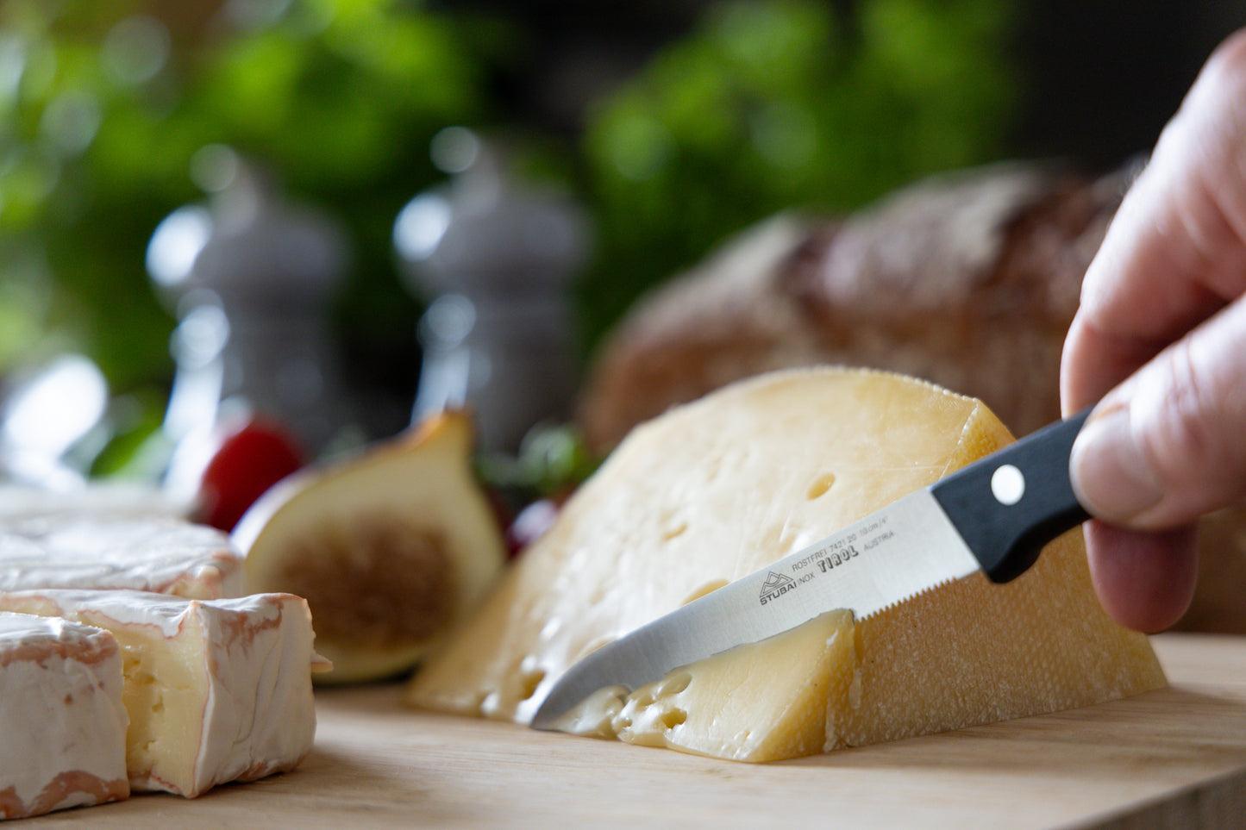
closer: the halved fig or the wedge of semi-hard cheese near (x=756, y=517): wedge of semi-hard cheese
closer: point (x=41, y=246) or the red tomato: red tomato
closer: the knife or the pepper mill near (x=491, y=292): knife
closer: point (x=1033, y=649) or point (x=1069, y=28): point (x=1033, y=649)
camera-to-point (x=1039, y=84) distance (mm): 791
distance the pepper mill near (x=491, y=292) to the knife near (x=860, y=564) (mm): 329
